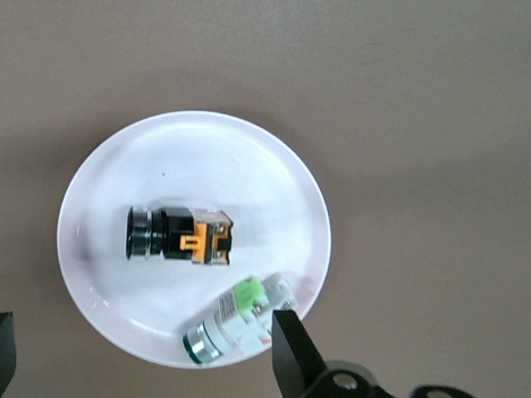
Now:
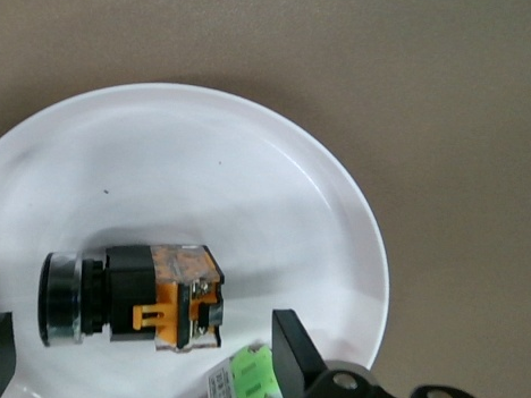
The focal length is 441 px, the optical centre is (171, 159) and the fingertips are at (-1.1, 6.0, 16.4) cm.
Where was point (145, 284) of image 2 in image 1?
[188, 224]
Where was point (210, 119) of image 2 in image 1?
[228, 134]
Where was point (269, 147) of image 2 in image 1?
[263, 152]
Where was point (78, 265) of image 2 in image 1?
[149, 214]
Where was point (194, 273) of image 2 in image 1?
[216, 220]
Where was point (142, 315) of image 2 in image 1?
[185, 242]
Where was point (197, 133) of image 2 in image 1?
[220, 141]
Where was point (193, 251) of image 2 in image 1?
[214, 212]
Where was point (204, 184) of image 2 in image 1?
[223, 171]
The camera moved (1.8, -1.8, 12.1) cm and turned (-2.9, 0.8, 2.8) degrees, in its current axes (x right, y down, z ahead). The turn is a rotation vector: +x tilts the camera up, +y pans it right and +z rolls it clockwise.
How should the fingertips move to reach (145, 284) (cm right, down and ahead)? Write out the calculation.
Match in image 1: (188, 224)
Lens distortion: small
Corrected for the turn = (188, 224) rotated by (2.9, -0.8, -2.8) degrees = (184, 201)
Parallax in y = 201 - 284 = -83 px
Pixels from centre = 201 - 159 = 42 px
Depth = (focal length × move down - pixels from centre × move ahead) / parallax = (441 × (-1.8) - 42 × 12.1) / (-83) = (-793.8 - 508.2) / (-83) = -1302 / (-83) = 15.7 cm
Right of the camera = (x - centre x) × depth / focal length = (145 - 171) × 15.7 / 441 = -0.9 cm
Down from the camera = (y - centre y) × depth / focal length = (284 - 159) × 15.7 / 441 = 4.5 cm
From the fingertips = (right, down, depth) - fingertips = (-0.9, 4.5, 15.7) - (-1.1, 6.0, 16.4) = (0.2, -1.5, -0.7) cm
Between the fingers? maybe
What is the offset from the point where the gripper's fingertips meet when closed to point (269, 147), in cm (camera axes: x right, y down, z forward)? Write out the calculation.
Match in image 1: (263, 152)
Lens distortion: small
Corrected for the turn = (263, 152) rotated by (2.9, -0.8, -2.8) degrees = (256, 125)
Parallax in y = 125 - 147 = -22 px
Pixels from centre = 125 - 159 = -34 px
Depth = (focal length × move down - pixels from centre × move ahead) / parallax = (441 × (-1.8) - (-34) × 12.1) / (-22) = (-793.8 - (-411.4)) / (-22) = -382.4 / (-22) = 17.4 cm
Right of the camera = (x - centre x) × depth / focal length = (269 - 171) × 17.4 / 441 = 3.9 cm
Down from the camera = (y - centre y) × depth / focal length = (147 - 159) × 17.4 / 441 = -0.5 cm
From the fingertips = (right, down, depth) - fingertips = (3.9, -0.5, 17.4) - (-1.1, 6.0, 16.4) = (5.0, -6.5, 1.0) cm
Between the fingers? no
